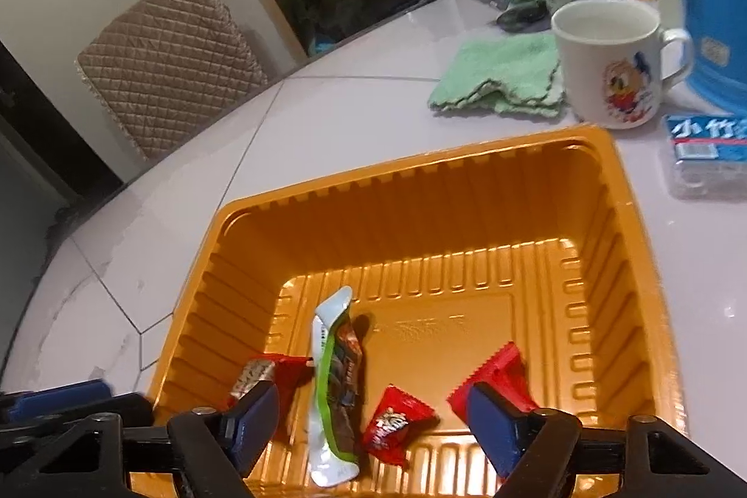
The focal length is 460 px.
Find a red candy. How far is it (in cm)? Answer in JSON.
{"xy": [385, 435], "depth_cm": 22.3}
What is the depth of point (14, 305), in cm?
193.2
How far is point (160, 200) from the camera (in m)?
0.536
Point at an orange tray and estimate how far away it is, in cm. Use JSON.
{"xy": [466, 252], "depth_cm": 29.3}
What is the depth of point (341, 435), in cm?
22.8
